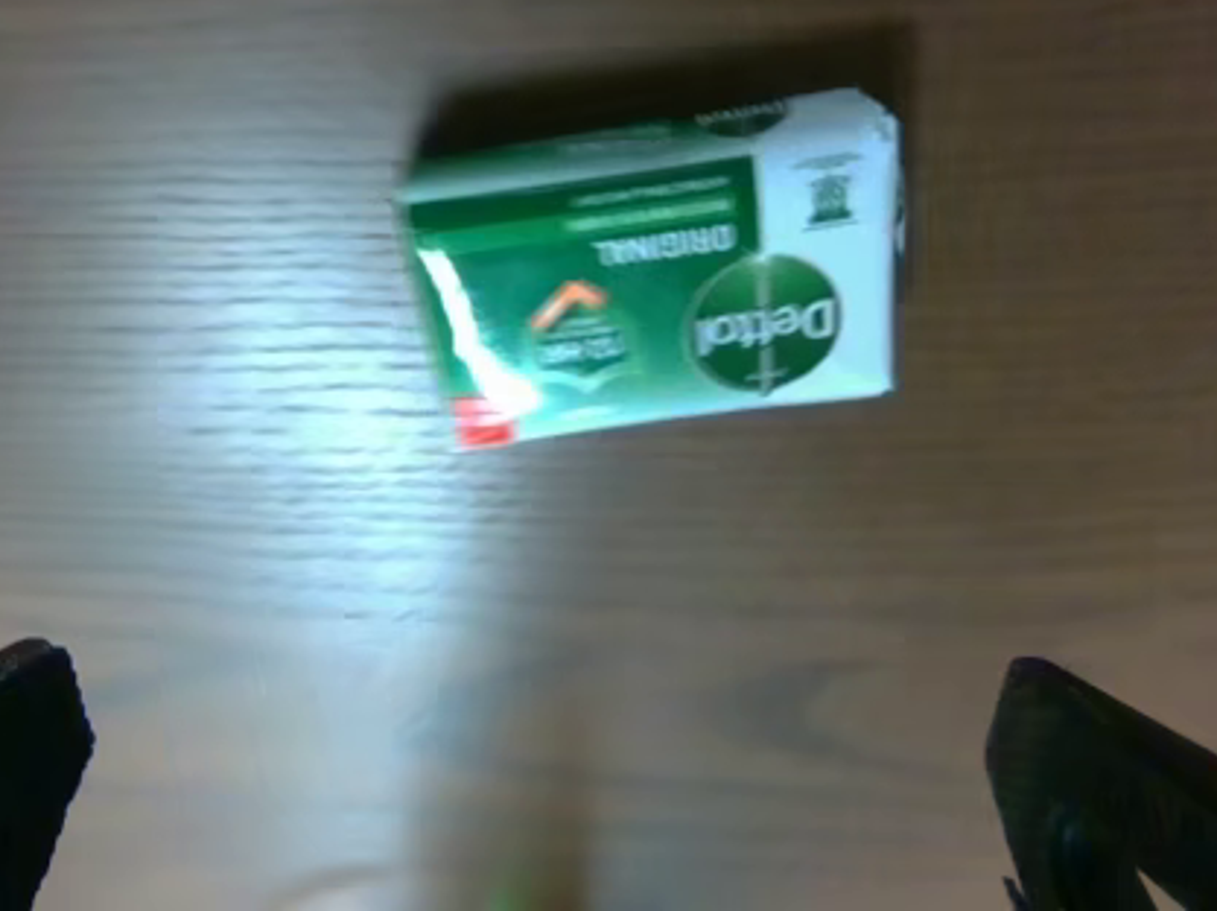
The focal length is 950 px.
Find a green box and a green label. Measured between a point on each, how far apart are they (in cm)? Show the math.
Green box: pixel (658, 255), depth ~ 16.8 cm
Green label: pixel (769, 308), depth ~ 17.3 cm
Gap in the image plane ~ 2.3 cm
Depth gap = 17.3 - 16.8 = 0.5 cm
Distance = sqrt(gap in the image plane**2 + depth gap**2) = sqrt(2.3**2 + 0.5**2) = 2.4 cm
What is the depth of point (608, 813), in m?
0.289
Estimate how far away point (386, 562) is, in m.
0.239
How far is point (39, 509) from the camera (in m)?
0.232
